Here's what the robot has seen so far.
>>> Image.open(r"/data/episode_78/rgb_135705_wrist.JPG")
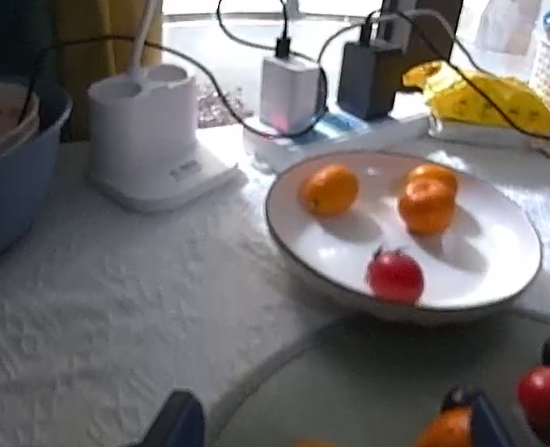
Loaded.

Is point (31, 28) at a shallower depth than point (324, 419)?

no

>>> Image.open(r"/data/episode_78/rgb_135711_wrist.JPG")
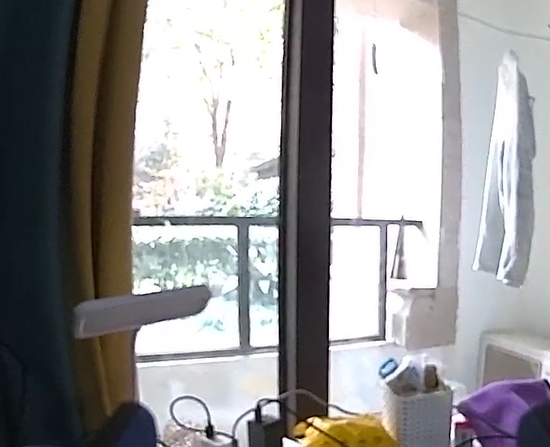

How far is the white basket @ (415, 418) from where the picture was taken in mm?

692 mm

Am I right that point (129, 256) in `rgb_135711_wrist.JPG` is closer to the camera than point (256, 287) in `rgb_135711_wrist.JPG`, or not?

yes

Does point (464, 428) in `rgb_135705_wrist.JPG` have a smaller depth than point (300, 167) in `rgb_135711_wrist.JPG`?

yes

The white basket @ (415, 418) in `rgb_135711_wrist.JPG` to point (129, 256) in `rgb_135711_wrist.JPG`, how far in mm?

480 mm

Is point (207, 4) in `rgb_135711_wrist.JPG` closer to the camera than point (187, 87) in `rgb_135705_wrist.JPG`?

no

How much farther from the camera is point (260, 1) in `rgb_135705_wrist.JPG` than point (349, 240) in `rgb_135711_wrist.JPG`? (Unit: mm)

787 mm

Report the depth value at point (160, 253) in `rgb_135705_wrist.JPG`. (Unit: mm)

301 mm

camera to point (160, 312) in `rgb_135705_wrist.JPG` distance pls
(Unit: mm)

261 mm

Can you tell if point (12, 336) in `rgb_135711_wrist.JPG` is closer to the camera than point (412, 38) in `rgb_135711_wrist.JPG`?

yes

